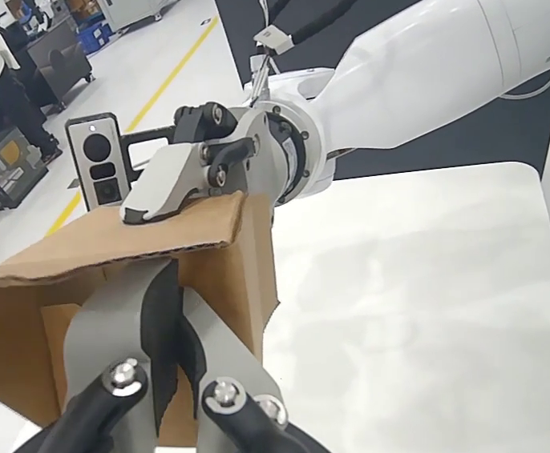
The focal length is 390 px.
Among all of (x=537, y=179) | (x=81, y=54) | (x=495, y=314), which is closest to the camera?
(x=495, y=314)

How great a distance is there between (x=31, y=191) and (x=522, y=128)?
2.872 metres

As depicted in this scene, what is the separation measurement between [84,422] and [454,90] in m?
0.306

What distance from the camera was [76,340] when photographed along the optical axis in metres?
0.086

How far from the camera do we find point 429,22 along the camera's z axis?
0.285 metres

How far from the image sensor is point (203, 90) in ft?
9.847

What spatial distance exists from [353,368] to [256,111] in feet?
0.953

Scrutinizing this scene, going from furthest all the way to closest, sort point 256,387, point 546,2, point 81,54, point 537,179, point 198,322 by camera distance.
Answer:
point 81,54
point 537,179
point 546,2
point 198,322
point 256,387

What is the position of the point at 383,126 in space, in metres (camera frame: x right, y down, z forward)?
(0.075, -0.070, 0.316)

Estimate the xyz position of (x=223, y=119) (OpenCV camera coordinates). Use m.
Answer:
(-0.026, -0.054, 0.203)

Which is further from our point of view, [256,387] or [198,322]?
[198,322]

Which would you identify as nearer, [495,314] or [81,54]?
[495,314]

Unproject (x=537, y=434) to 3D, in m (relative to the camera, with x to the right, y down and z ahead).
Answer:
(0.212, 0.167, 0.330)

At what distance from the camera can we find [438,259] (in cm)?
49.0

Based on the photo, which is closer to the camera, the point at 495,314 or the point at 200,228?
the point at 200,228

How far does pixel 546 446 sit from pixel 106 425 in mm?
378

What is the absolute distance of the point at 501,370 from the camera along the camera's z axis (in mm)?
378

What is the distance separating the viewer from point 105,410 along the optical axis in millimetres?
70

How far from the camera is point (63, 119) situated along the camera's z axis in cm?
371.3

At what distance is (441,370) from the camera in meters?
0.390

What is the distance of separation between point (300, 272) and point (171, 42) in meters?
4.500

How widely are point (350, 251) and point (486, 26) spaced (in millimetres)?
298

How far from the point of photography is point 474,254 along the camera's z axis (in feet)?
1.589
